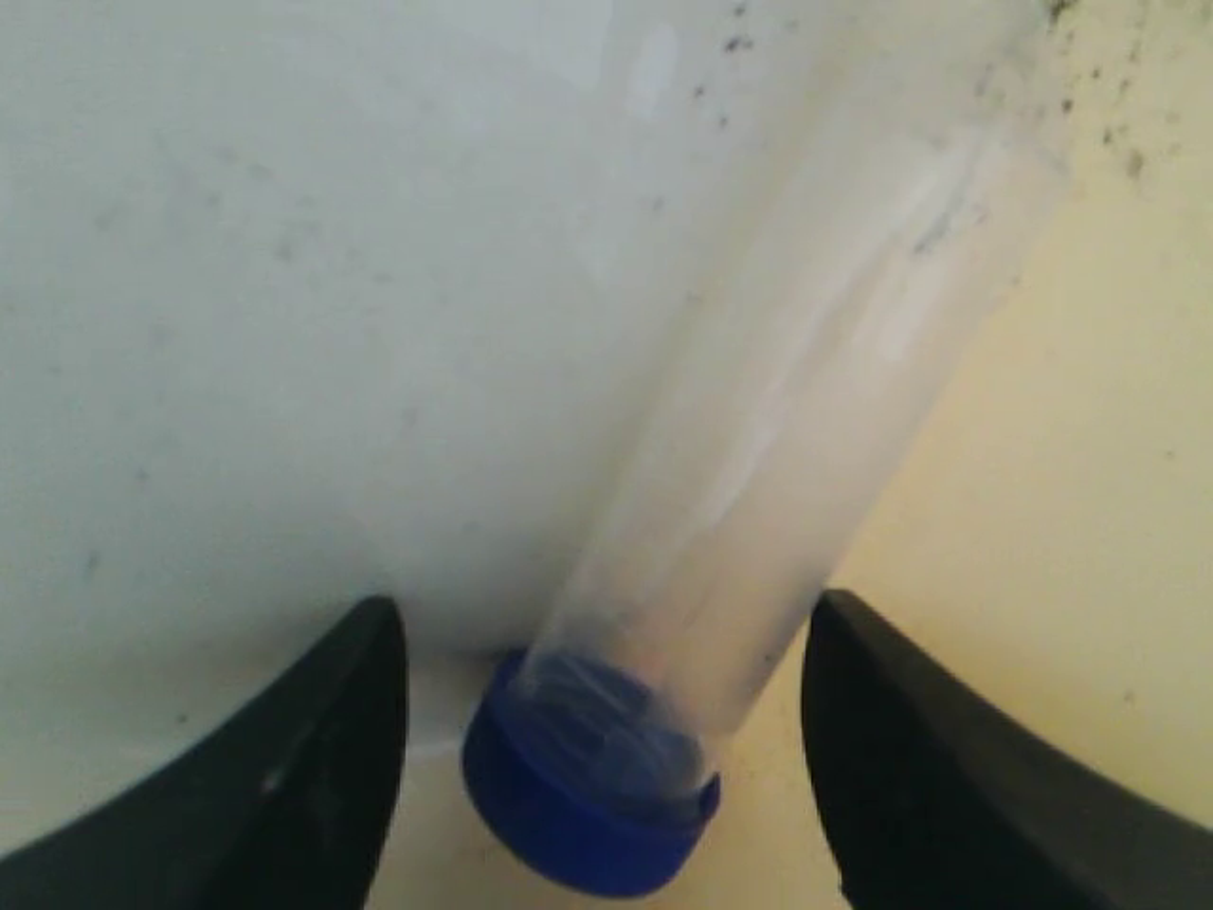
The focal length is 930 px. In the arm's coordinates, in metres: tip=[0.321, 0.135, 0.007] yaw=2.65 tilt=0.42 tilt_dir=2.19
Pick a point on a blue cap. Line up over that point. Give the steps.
Blue cap: at (579, 806)
Going straight down, the gripper lands at: (599, 663)
Gap right in the image ≈ -0.009 m
Gap up in the image ≈ -0.004 m
Image right, in the arm's axes = (cos(yaw), sin(yaw)) = (cos(2.65), sin(2.65)) = (-0.882, 0.472)
Image up, in the arm's axes = (-sin(yaw), cos(yaw)) = (-0.472, -0.882)
Move = gap right × image right + gap up × image up = -0.009 × (-0.882, 0.472) + (-0.004) × (-0.472, -0.882) = (0.010, -0.001) m
New position = tip + move = (0.321, 0.135) + (0.010, -0.001) = (0.331, 0.134) m
Length of the move = √(0.010² + (-0.001)²) = 0.010 m
Lined up to begin with (within 0.02 m)? 0.010 < 0.02, so yes
